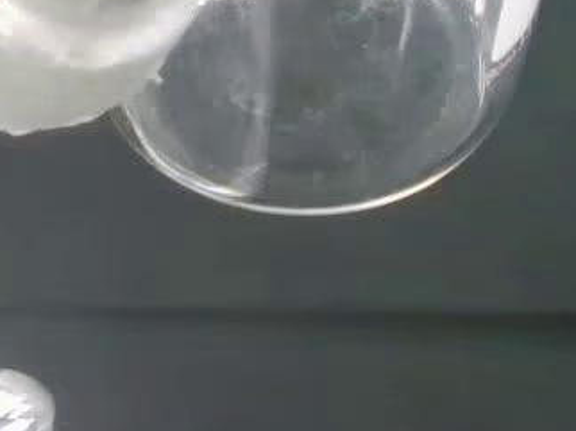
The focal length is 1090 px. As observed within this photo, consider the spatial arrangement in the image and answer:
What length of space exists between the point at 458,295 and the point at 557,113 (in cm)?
16.5

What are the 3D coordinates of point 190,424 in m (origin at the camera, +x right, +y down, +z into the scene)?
(-0.033, 0.072, 0.368)

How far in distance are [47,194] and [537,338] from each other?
21.2 cm

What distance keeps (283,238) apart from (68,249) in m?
0.090

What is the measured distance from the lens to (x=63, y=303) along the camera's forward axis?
1.353 feet

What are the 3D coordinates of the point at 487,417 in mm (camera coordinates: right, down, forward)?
(70, 72, 388)

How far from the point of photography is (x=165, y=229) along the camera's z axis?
45.9 centimetres

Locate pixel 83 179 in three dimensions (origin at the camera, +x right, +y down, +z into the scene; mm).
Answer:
(-91, -16, 481)

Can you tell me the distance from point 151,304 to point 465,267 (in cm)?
13.4

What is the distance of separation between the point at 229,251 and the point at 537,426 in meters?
0.141

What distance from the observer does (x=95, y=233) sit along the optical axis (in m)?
0.451

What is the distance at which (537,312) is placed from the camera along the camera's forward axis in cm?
44.1

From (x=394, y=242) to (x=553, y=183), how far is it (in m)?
0.096

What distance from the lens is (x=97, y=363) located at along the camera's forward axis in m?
0.387

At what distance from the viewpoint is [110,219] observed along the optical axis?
46.0 centimetres

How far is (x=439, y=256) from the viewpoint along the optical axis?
463mm

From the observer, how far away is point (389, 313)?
1.408 feet

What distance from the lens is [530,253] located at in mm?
473

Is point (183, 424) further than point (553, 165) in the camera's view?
No

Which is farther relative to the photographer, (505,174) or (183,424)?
(505,174)
